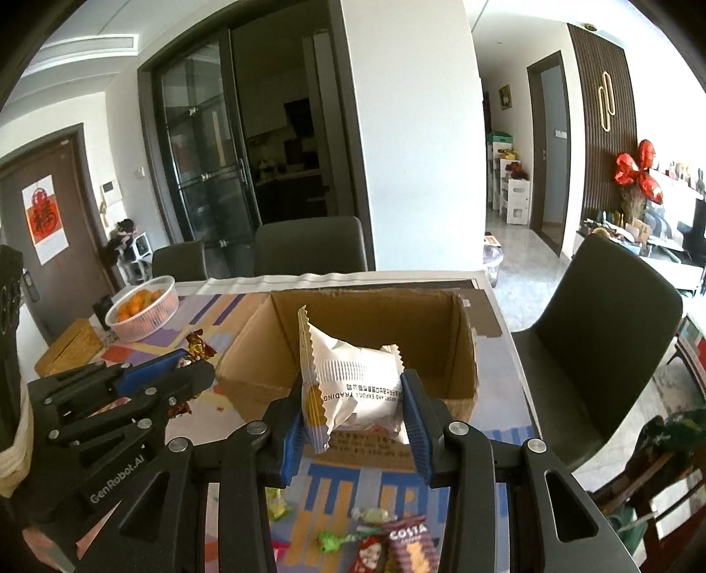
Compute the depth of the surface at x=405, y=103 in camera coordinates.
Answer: The depth is 0.996 m.
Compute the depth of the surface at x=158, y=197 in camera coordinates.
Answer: The depth is 1.512 m.
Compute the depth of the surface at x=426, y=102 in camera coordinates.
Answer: The depth is 0.974 m.
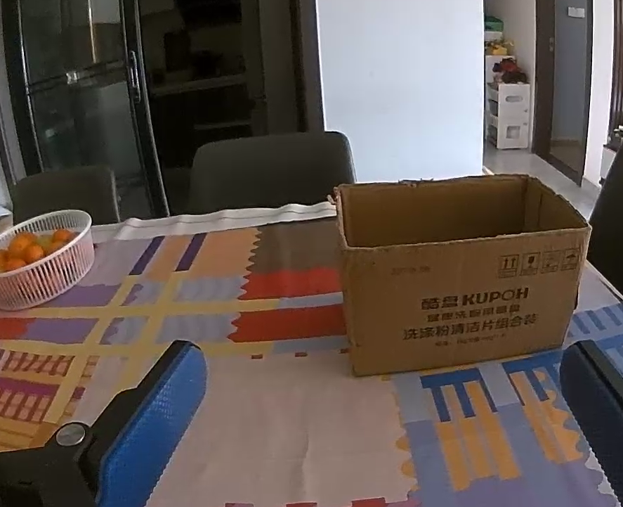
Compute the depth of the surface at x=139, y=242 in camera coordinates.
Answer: The depth is 0.782 m.
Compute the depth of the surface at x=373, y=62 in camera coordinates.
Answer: The depth is 1.404 m.
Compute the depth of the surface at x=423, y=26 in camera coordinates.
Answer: The depth is 1.328 m.
